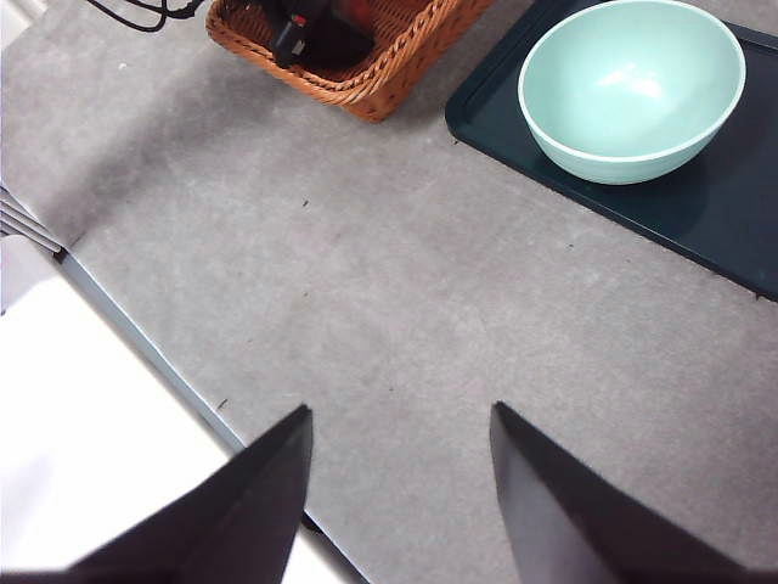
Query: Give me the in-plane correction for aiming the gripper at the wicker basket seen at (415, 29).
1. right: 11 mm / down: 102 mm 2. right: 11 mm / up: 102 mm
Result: 2. right: 11 mm / up: 102 mm
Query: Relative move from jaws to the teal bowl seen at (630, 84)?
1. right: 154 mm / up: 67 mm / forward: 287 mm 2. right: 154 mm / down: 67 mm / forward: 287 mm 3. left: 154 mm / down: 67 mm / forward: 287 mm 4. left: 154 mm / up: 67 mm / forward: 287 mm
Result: 1. right: 154 mm / up: 67 mm / forward: 287 mm
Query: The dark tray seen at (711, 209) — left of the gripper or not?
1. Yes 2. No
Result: 2. No
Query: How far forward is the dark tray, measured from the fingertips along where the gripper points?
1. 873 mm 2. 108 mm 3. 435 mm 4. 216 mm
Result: 4. 216 mm
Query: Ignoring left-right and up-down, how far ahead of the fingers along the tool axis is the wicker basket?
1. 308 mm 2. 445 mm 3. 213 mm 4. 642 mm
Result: 1. 308 mm
